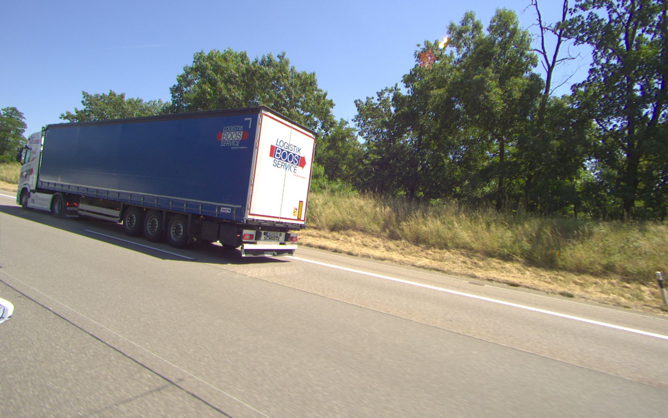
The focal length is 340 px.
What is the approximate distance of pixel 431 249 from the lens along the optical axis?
49.9 feet

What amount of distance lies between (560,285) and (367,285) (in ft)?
25.4

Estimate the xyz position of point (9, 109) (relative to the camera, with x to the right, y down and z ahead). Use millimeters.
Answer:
(-73499, -23593, 77315)

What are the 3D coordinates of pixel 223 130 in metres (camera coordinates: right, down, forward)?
(-3.14, -2.35, 9.59)

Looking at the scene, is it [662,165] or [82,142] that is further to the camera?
[662,165]

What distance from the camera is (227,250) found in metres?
11.7

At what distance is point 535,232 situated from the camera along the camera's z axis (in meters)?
14.4

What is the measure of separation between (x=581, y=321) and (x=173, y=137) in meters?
11.9

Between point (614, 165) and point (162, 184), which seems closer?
point (162, 184)

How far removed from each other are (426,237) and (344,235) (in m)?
4.05

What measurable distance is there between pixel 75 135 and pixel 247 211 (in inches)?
414

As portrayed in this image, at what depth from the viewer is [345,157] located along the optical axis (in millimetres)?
36810

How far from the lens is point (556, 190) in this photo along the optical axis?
1985 cm

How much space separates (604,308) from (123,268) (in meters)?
12.5

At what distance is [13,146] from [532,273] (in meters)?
107

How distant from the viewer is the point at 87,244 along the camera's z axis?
29.9 feet

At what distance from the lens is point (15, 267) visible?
232 inches

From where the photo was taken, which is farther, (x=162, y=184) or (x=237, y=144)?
(x=162, y=184)

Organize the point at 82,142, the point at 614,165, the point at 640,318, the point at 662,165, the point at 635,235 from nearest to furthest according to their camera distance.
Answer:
the point at 640,318, the point at 635,235, the point at 82,142, the point at 662,165, the point at 614,165

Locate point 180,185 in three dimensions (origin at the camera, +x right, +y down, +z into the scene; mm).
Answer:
(-4720, -959, 10424)

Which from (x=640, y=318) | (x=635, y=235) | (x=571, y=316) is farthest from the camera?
(x=635, y=235)

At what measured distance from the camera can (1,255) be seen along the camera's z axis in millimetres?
6627

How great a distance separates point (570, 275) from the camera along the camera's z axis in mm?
12347
